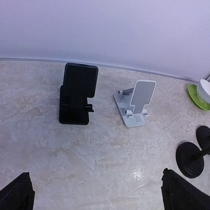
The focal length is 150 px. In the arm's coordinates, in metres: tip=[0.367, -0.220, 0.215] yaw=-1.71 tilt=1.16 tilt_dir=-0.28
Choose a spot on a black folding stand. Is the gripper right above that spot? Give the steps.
Black folding stand: pixel (77, 94)
Spot straight below the gripper: (64, 200)
Gap right in the image: about 0.004 m
Gap up in the image: about 0.198 m
Image right, in the arm's axes = (cos(yaw), sin(yaw)) = (cos(-1.71), sin(-1.71)) = (-0.139, -0.990)
Image up, in the arm's axes = (-sin(yaw), cos(yaw)) = (0.990, -0.139)
Move = gap right * image right + gap up * image up = 0.004 * (-0.139, -0.990) + 0.198 * (0.990, -0.139) = (0.195, -0.031) m
Target = tip + move = (0.367, -0.220) + (0.195, -0.031) = (0.562, -0.251) m
Distance to move = sqrt(0.195^2 + (-0.031)^2) = 0.197 m
Lined up (within 0.02 m)? 0.197 >= 0.02, so no
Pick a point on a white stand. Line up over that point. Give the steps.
White stand: pixel (136, 103)
Spot straight below the gripper: (64, 200)
Gap right in the image: about 0.149 m
Gap up in the image: about 0.216 m
Image right, in the arm's axes = (cos(yaw), sin(yaw)) = (cos(-1.71), sin(-1.71)) = (-0.139, -0.990)
Image up, in the arm's axes = (-sin(yaw), cos(yaw)) = (0.990, -0.139)
Move = gap right * image right + gap up * image up = 0.149 * (-0.139, -0.990) + 0.216 * (0.990, -0.139) = (0.193, -0.178) m
Target = tip + move = (0.367, -0.220) + (0.193, -0.178) = (0.560, -0.398) m
Distance to move = sqrt(0.193^2 + (-0.178)^2) = 0.263 m
Lined up already (within 0.02 m)? 0.263 >= 0.02, so no
